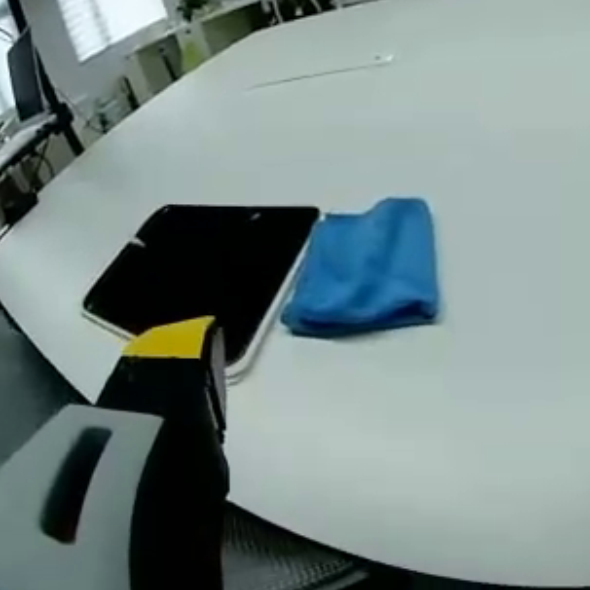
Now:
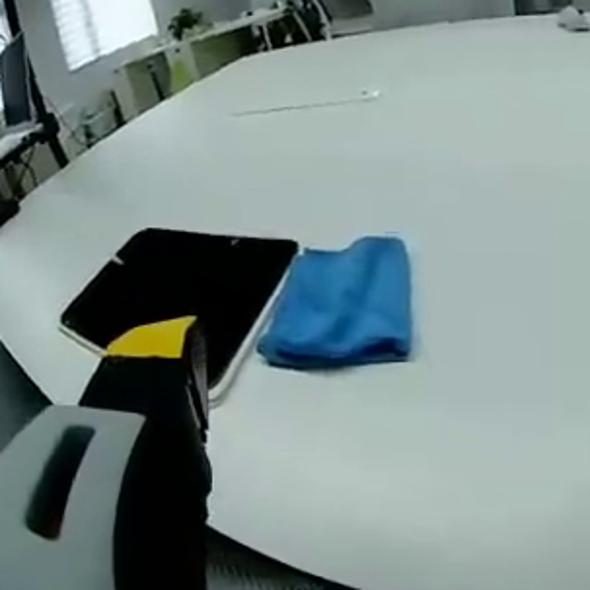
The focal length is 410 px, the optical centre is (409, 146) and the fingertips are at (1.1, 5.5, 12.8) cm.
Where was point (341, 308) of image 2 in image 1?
[364, 276]
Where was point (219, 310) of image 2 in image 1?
[240, 284]
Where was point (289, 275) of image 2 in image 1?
[310, 243]
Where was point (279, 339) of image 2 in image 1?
[302, 308]
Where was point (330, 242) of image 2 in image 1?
[351, 205]
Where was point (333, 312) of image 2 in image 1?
[356, 280]
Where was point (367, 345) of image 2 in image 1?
[394, 308]
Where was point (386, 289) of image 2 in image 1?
[410, 253]
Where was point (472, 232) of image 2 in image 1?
[494, 192]
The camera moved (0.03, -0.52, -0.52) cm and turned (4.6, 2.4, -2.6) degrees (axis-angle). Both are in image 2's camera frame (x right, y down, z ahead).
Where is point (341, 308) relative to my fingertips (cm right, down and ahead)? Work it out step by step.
In image 1: (364, 276)
Lens distortion: small
With the camera's turn undone = (364, 276) rotated by (-4.6, -2.4, 2.6) degrees = (338, 311)
Shift in x = 338 - 341 = -3 px, too small to triangulate
Depth by eye ≈ 24.4 cm
Right of the camera ≈ -4.3 cm
Down from the camera ≈ 10.3 cm
From the fingertips = (right, down, depth) - fingertips = (-4.3, 10.3, 24.4) - (1.1, 5.5, 12.8) = (-5.4, 4.8, 11.6) cm
Would the fingertips close on that exact spot? no
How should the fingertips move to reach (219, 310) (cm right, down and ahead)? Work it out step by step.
In image 1: (240, 284)
Lens distortion: too large to triangulate
Depth by eye ≈ 26.2 cm
Right of the camera ≈ -14.1 cm
Down from the camera ≈ 12.2 cm
From the fingertips = (right, down, depth) - fingertips = (-14.1, 12.2, 26.2) - (1.1, 5.5, 12.8) = (-15.2, 6.7, 13.4) cm
Would the fingertips close on that exact spot? no
